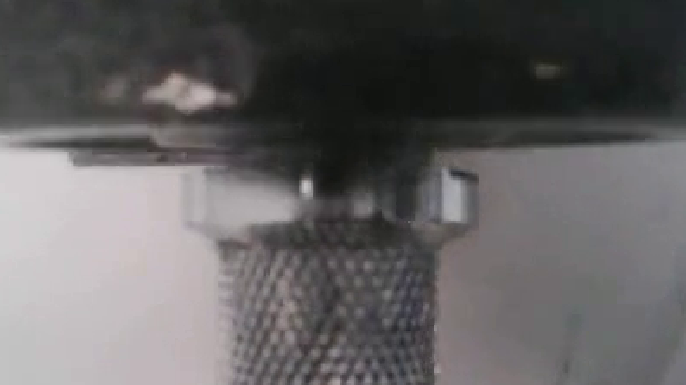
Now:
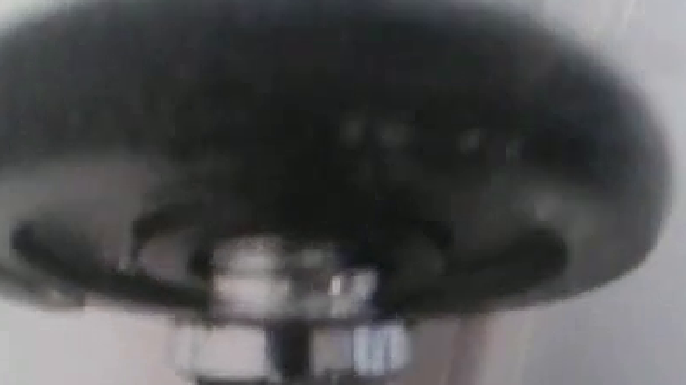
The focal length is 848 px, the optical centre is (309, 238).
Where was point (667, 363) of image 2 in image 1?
out of view
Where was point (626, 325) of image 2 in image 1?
out of view
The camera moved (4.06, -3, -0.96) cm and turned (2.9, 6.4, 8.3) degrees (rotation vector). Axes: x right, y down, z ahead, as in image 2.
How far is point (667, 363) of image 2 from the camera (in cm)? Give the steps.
In image 1: out of view, so can't triangulate
Depth ≈ 16.9 cm
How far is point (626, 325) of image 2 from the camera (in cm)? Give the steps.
In image 1: out of view, so can't triangulate
Depth ≈ 16.8 cm
